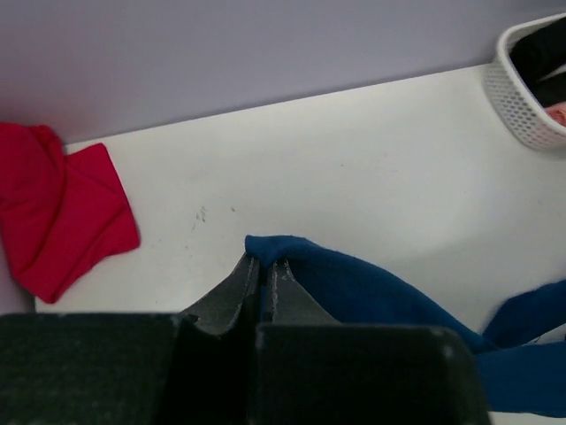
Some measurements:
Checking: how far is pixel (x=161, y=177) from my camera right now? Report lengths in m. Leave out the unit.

0.551

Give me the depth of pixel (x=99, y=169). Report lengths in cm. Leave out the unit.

53.2

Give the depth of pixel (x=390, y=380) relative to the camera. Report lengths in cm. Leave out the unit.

3.0

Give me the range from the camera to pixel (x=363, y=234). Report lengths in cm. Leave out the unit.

55.0

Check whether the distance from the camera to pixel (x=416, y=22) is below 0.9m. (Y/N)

Y.

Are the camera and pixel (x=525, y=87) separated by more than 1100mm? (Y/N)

N.

